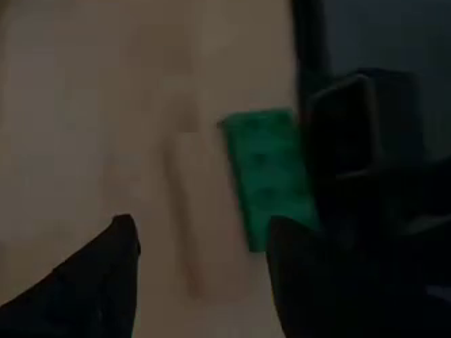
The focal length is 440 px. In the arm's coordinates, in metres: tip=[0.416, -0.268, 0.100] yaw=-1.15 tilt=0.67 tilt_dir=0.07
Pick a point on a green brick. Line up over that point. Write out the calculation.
Green brick: pixel (267, 173)
Going straight down, the gripper lands at: (134, 260)
Error right in the picture ≈ 0.058 m
Error up in the picture ≈ 0.040 m
Picture right, in the arm's axes = (cos(yaw), sin(yaw)) = (cos(-1.15), sin(-1.15)) = (0.408, -0.913)
Picture up, in the arm's axes = (-sin(yaw), cos(yaw)) = (0.913, 0.408)
Move = error right × picture right + error up × picture up = 0.058 × (0.408, -0.913) + 0.040 × (0.913, 0.408) = (0.060, -0.037) m
Target = tip + move = (0.416, -0.268) + (0.060, -0.037) = (0.476, -0.305) m
Distance to move = √(0.060² + (-0.037)²) = 0.070 m
Lined up to begin with (within 0.02 m)? 0.070 ≥ 0.02, so no
